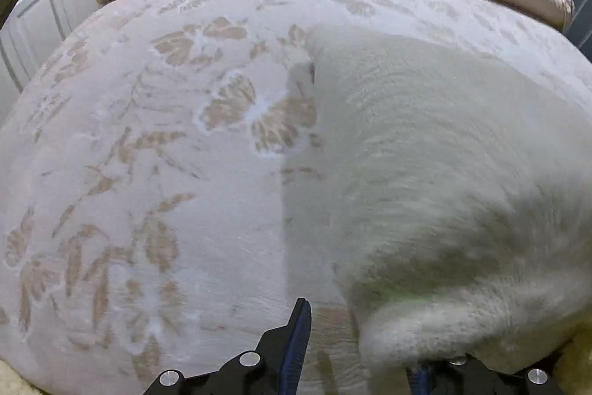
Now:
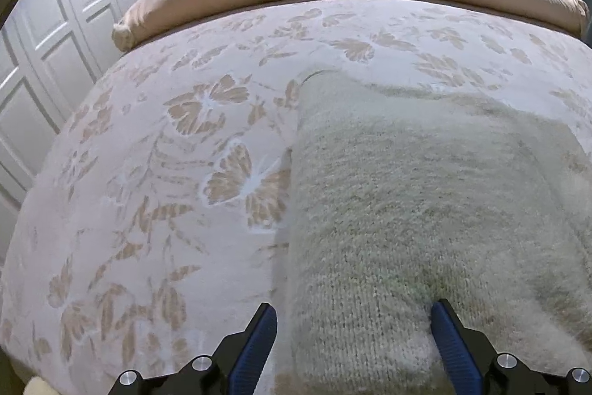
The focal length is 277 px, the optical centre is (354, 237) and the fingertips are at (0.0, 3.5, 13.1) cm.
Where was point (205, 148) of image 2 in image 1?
[200, 78]
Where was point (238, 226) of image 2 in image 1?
[243, 150]
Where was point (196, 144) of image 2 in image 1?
[189, 75]
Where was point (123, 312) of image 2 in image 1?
[94, 257]
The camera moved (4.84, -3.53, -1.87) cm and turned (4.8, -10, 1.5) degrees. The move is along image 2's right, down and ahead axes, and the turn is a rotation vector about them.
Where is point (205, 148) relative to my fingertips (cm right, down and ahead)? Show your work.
Match in image 1: (200, 78)
Lens distortion: too large to triangulate
Estimated depth ≈ 26.1 cm
Right of the camera ≈ -16.5 cm
Down from the camera ≈ -9.8 cm
Offset = (right, down, depth) − fingertips = (-16.5, -9.8, 26.1) − (0.0, 3.5, 13.1) = (-16.5, -13.3, 13.0) cm
Between the fingers? no
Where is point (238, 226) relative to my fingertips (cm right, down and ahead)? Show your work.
Match in image 1: (243, 150)
Lens distortion: noticeable, but triangulation still works here
Without the rotation = (243, 150) rotated by (-4.8, 10, -1.5) degrees = (296, 181)
Parallax in x = 296 − 238 = 58 px
Pixels from centre = 296 − 354 = -58 px
Depth = (focal length × move right − pixels from centre × move ahead) / parallax = (277 × 4.84 − (-58) × (-1.87)) / 58 = (1340.68 − 108.46) / 58 = 1232.22 / 58 = 21.2 cm
Right of the camera ≈ -9.5 cm
Down from the camera ≈ -0.9 cm
Offset = (right, down, depth) − fingertips = (-9.5, -0.9, 21.2) − (0.0, 3.5, 13.1) = (-9.5, -4.4, 8.1) cm
Between the fingers? no
